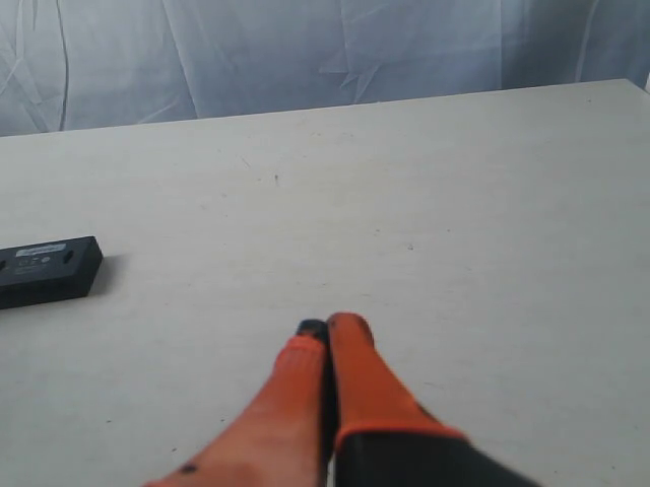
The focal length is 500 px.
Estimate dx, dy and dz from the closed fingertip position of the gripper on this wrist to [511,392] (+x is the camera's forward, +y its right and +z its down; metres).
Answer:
(0.177, 0.108, 0.066)

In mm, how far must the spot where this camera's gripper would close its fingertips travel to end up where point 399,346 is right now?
223

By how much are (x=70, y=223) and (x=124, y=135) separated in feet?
0.687

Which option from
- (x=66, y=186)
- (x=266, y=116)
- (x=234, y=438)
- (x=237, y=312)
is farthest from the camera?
(x=266, y=116)

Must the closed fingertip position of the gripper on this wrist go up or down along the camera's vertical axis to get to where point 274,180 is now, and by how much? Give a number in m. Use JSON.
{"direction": "up", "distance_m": 0.079}

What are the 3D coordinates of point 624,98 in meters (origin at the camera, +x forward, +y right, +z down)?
(0.607, 0.360, -0.148)

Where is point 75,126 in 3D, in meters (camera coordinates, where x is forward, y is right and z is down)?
(0.849, -0.419, -0.161)

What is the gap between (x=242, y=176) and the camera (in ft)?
1.803

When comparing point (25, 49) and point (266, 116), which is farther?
point (25, 49)

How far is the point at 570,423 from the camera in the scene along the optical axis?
0.908 ft

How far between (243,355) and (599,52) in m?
0.675

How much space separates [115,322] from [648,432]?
35.0cm

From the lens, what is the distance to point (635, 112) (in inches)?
22.61

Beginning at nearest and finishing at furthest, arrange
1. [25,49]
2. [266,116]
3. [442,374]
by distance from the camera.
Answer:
[442,374], [266,116], [25,49]

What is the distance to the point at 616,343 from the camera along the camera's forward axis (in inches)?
12.48

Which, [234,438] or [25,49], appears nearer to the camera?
[234,438]

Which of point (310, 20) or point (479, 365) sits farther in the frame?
point (310, 20)

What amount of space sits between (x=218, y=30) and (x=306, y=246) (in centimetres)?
45.5

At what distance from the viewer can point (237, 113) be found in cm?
81.7

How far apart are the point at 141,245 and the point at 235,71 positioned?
407mm

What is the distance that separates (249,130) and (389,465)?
2.012 ft

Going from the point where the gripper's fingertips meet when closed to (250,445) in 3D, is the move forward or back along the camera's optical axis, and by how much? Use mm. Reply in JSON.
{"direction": "back", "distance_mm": 52}

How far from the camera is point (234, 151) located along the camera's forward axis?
0.602 metres

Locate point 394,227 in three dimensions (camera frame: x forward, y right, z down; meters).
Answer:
(0.442, 0.062, 0.005)

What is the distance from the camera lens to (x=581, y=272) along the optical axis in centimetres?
37.2

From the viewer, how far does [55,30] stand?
0.757m

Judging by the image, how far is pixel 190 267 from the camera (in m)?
0.425
